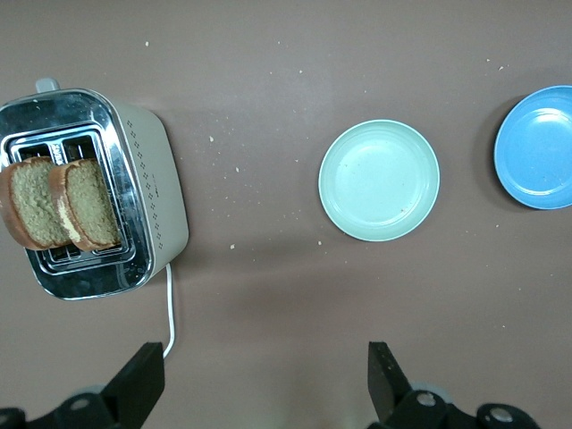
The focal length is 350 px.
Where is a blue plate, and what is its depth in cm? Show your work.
Location: (533, 147)
Endpoints: (533, 94), (533, 206)
Size in the image = 206 - 94 = 112 px
True size: about 18.0 cm
Distance from the camera = focal length * true size / size in the image = 350 * 18.0 / 112 = 56.2 cm
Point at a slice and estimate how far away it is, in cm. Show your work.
Location: (80, 197)
Endpoints: (70, 163), (95, 250)
Size in the image = sqrt((95 - 70)^2 + (250 - 163)^2) = 91 px
True size: about 9.9 cm
Distance from the camera = focal length * true size / size in the image = 350 * 9.9 / 91 = 38.1 cm
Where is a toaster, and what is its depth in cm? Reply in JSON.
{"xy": [68, 125], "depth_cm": 38.9}
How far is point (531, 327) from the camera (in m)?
0.629
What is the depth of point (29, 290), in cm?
61.1
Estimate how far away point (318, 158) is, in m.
0.576
